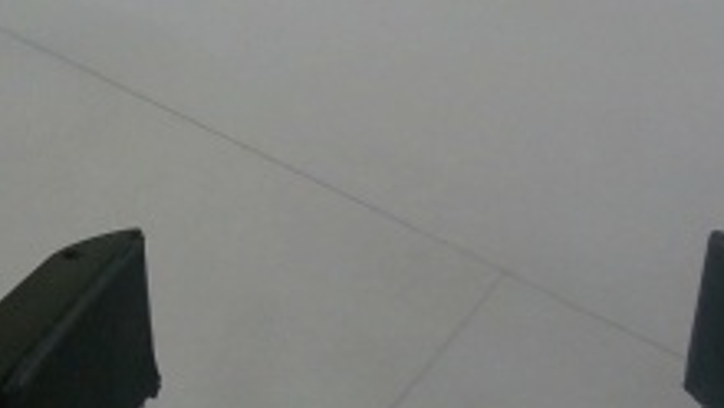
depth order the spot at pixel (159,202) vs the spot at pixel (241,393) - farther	The spot at pixel (159,202)
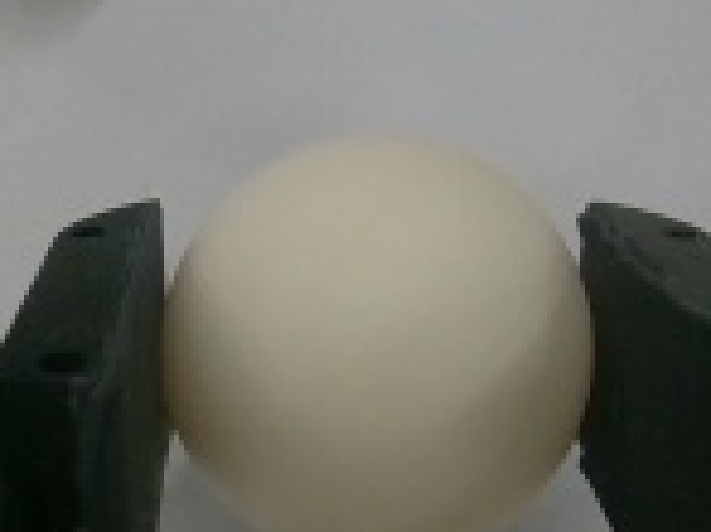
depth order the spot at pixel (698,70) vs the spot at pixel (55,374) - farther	The spot at pixel (698,70)
